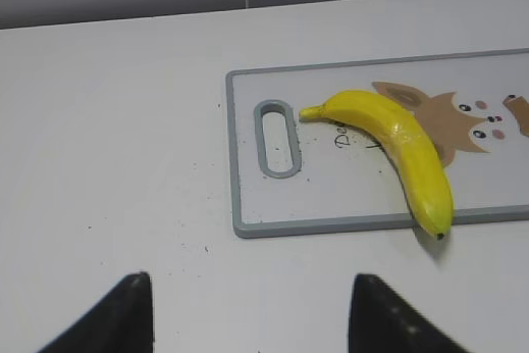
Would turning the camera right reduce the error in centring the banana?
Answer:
yes
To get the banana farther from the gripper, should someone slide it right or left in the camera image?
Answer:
right
